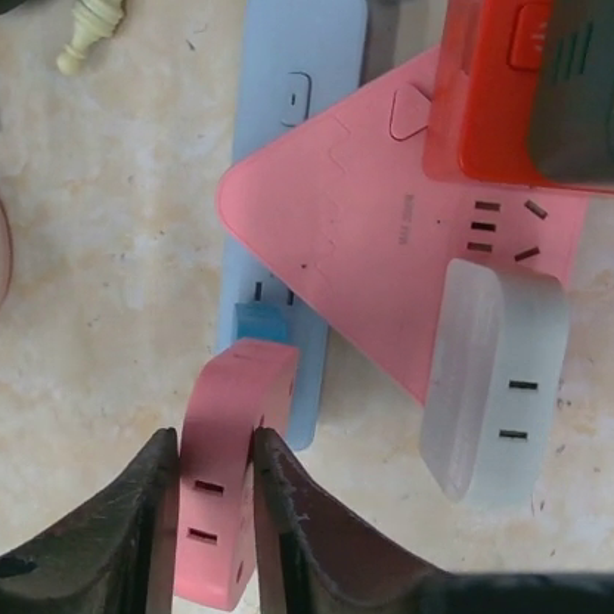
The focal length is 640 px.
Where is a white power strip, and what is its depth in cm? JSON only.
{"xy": [502, 340], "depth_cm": 15.2}
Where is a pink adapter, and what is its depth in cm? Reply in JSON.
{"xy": [245, 384], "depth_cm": 14.8}
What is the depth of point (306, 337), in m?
0.25
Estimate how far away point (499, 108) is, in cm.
13.5
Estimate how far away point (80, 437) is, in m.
0.37
